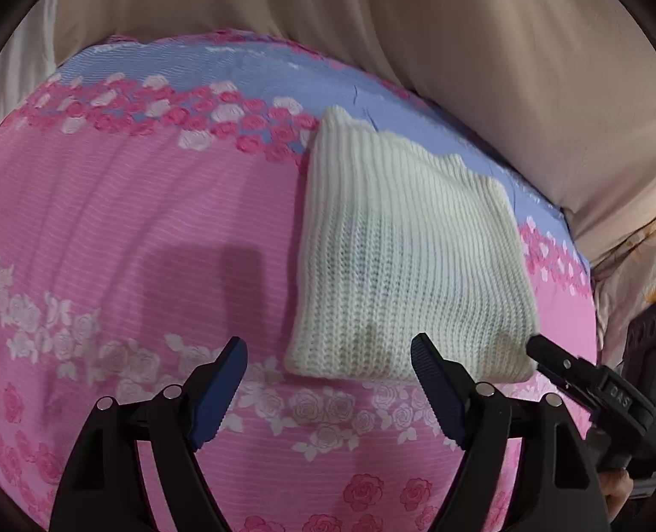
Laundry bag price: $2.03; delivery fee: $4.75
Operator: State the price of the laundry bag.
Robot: $2.03
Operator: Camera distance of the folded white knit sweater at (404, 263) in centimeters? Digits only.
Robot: 17.1
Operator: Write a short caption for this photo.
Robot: Black robotic grippers reach toward a folded white knit on a pink floral cloth.
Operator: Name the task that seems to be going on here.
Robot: Folding or handling a knit garment
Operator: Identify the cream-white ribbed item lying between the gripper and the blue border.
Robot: It is a folded piece of knitwear, possibly a sweater.
